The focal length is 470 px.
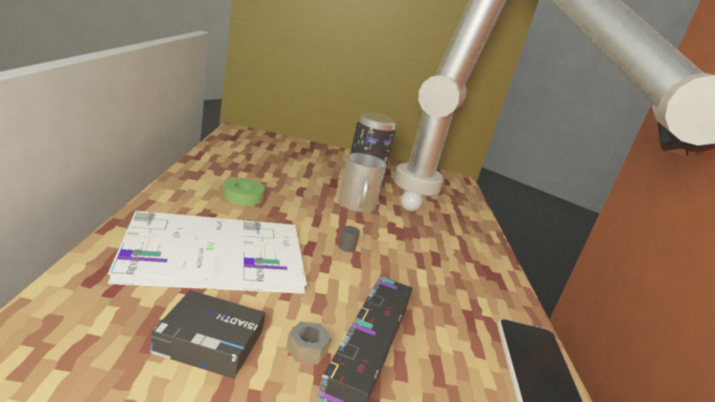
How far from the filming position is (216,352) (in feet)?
1.412

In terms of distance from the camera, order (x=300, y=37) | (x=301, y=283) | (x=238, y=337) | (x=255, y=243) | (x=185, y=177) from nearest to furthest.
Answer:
(x=238, y=337)
(x=301, y=283)
(x=255, y=243)
(x=185, y=177)
(x=300, y=37)

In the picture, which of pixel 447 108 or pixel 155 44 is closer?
pixel 155 44

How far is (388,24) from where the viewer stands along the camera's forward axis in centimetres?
102.4

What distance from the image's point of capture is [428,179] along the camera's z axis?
3.154 feet

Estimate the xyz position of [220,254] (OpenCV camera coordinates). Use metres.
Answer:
(-0.172, 0.067, 0.596)

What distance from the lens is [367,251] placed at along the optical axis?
0.710 metres

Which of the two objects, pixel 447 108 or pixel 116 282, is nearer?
pixel 116 282

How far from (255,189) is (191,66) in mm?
391

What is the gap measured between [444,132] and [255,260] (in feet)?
1.638

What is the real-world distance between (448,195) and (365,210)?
24.5 cm

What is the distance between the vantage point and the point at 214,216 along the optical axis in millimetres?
706

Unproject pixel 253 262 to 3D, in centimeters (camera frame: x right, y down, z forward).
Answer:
(-13.1, 7.8, 59.4)

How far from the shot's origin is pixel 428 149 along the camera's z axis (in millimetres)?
944

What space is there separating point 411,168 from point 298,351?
1.883 ft

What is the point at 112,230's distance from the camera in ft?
2.017

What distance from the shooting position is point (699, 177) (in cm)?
89.8
